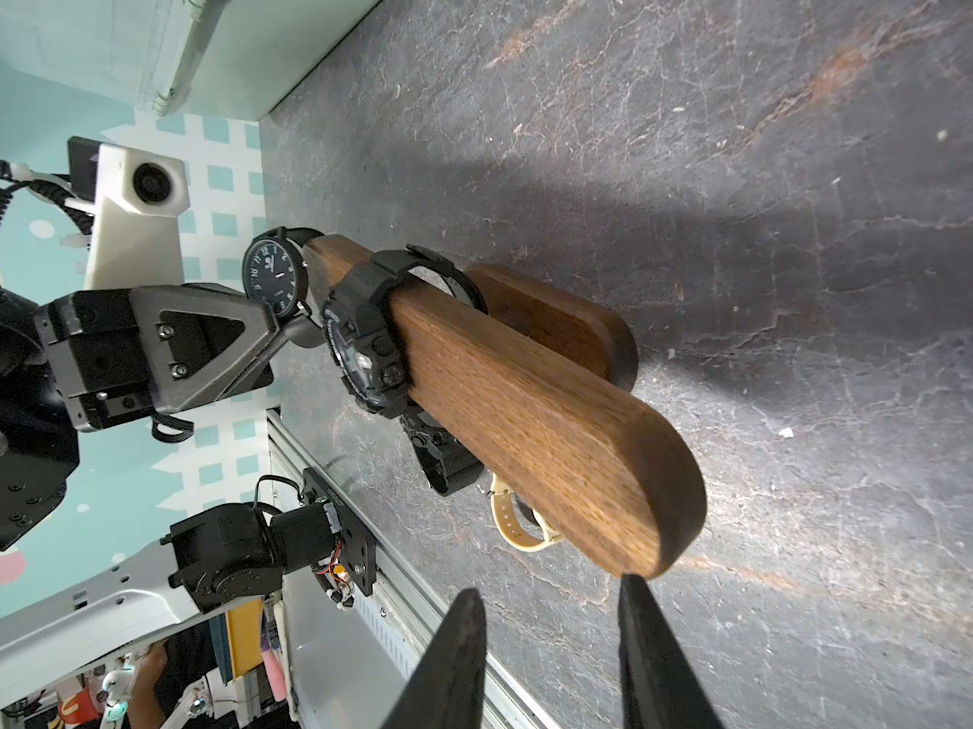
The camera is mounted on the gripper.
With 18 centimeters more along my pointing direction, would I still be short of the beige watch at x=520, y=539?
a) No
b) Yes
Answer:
a)
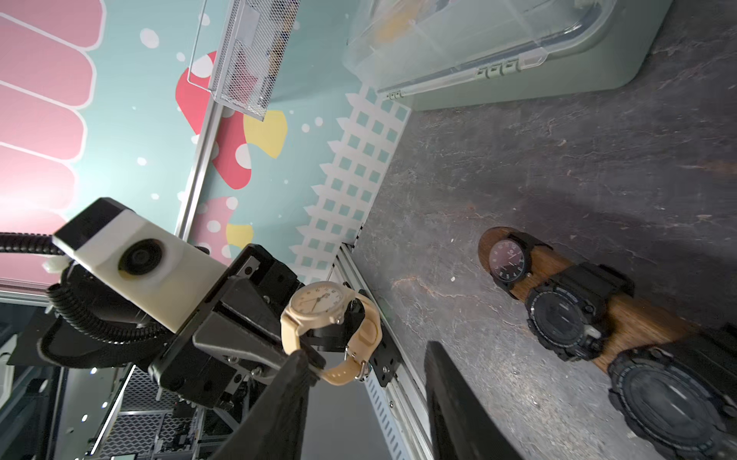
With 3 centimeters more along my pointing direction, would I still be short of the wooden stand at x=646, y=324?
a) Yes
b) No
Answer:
a)
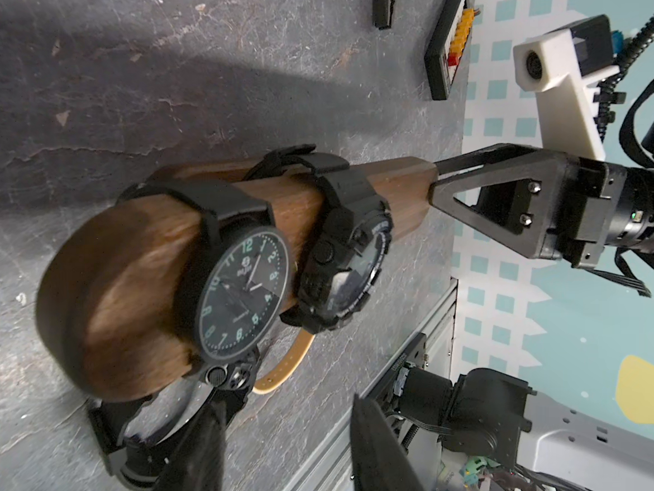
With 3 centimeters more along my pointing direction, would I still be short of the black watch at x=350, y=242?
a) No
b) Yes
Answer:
b)
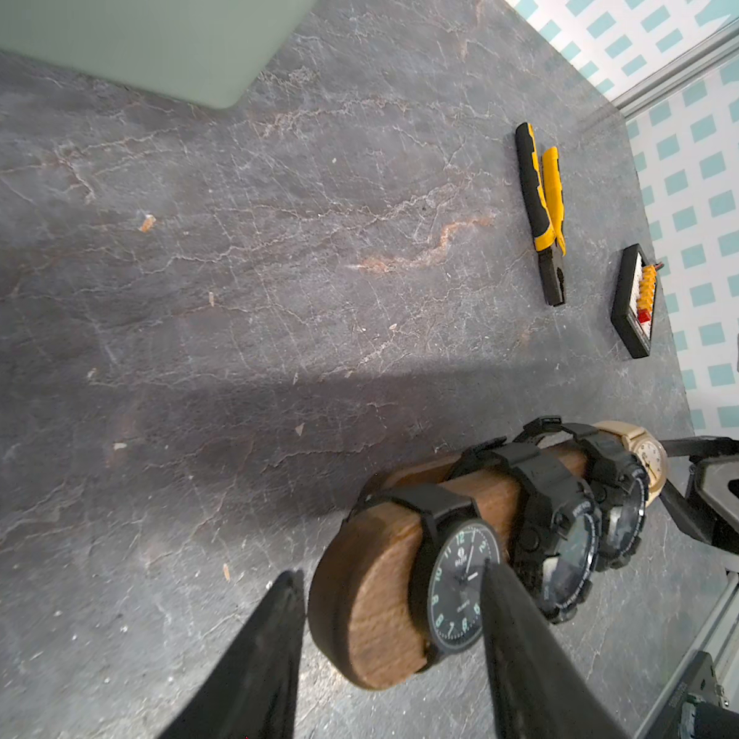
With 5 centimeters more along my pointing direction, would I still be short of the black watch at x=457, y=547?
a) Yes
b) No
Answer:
b)
